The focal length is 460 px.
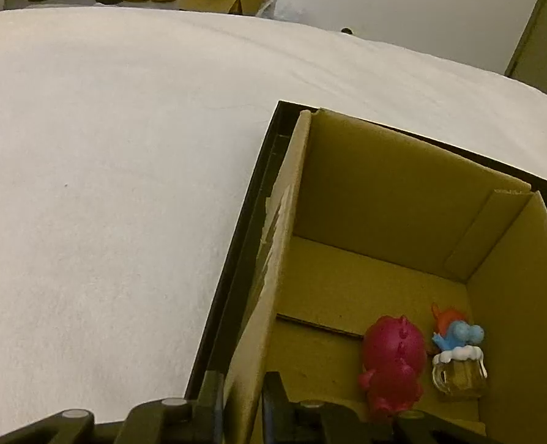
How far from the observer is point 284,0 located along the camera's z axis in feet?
4.758

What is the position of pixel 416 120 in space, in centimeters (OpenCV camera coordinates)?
(15.6, -11.3, 47.4)

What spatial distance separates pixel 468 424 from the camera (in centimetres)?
23.1

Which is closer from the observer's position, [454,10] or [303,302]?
[303,302]

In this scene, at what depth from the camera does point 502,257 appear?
0.884ft

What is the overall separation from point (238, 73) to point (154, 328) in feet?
1.041

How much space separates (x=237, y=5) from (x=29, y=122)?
3.947ft

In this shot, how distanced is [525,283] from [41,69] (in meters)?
0.489

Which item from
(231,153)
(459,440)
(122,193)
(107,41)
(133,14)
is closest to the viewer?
(459,440)

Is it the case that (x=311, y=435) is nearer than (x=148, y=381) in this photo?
Yes

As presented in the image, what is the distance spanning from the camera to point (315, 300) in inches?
10.65

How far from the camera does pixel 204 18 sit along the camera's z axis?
0.571 meters

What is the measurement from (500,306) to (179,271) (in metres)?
0.203

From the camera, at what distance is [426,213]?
0.911 ft

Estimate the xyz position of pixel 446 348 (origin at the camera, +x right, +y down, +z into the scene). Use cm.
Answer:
(10.3, 7.2, 24.8)

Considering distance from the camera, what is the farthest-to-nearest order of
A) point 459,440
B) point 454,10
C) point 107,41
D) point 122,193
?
point 454,10 > point 107,41 > point 122,193 > point 459,440

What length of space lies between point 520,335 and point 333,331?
0.367ft

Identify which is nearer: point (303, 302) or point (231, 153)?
point (303, 302)

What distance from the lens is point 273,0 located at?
4.774 feet

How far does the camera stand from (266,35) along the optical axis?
558 millimetres

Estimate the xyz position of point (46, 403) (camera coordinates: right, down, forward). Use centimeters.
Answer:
(-11.8, 9.2, 20.3)

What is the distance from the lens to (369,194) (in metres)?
0.277

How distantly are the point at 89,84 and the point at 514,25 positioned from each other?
160.4cm
